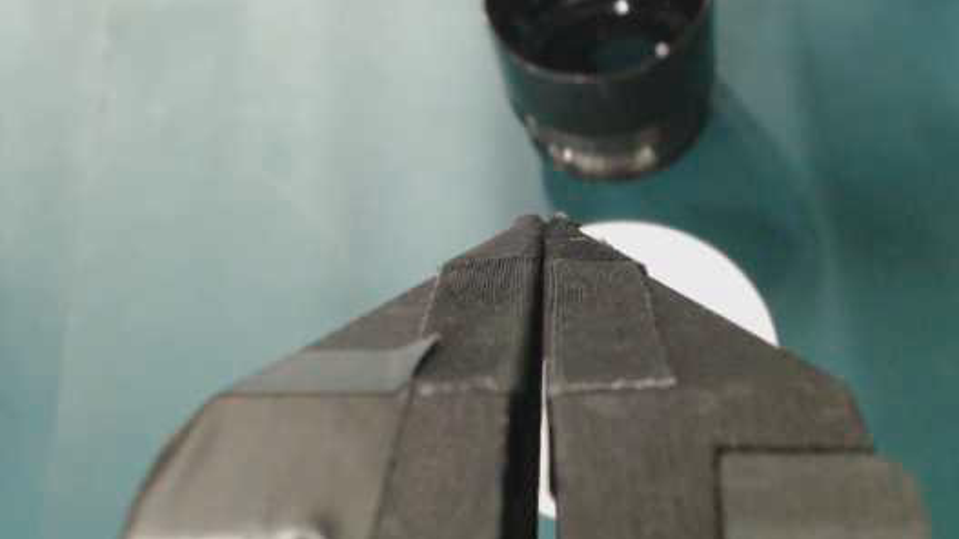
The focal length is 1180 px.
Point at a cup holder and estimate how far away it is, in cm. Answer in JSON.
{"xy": [601, 37], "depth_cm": 41.7}
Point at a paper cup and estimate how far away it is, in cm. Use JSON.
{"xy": [719, 283], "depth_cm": 30.1}
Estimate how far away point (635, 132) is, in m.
0.372
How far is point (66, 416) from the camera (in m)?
0.381
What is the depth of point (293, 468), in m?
0.074
